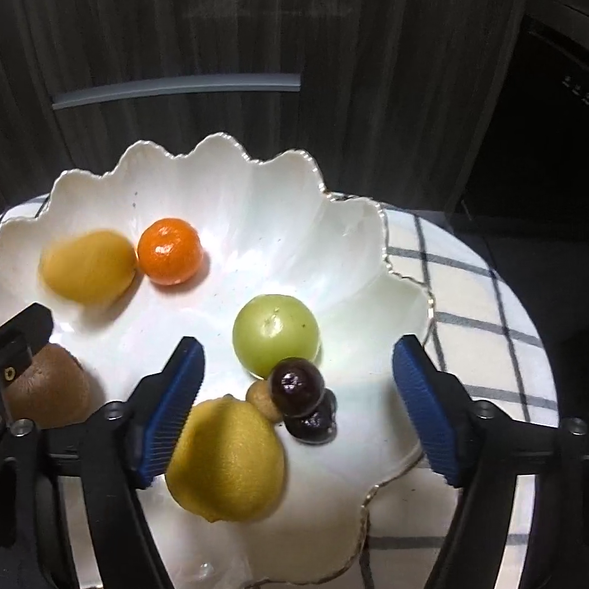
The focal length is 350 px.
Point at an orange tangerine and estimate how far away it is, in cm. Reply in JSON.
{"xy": [169, 250], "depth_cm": 21.1}
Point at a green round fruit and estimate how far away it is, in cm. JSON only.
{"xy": [276, 334], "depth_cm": 16.7}
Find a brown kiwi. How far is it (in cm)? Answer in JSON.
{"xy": [54, 387], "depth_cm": 13.7}
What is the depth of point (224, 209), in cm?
25.1
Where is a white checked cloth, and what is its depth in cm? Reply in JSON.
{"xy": [471, 289], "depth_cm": 24.6}
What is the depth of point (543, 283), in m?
0.468
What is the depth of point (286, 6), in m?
0.501
